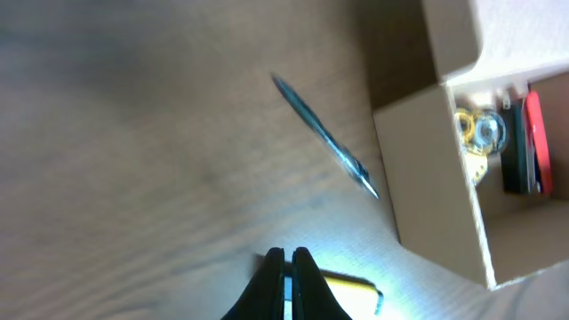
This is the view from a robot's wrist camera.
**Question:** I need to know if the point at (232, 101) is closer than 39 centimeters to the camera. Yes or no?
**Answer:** Yes

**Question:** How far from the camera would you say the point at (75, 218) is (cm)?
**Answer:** 22.9 centimeters

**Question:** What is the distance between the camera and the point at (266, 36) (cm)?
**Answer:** 26.2 centimeters

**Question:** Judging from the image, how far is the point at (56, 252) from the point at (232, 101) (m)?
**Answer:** 0.185 meters

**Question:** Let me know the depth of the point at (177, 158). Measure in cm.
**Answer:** 24.5 centimeters

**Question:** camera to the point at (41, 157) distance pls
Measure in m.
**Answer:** 0.226 meters

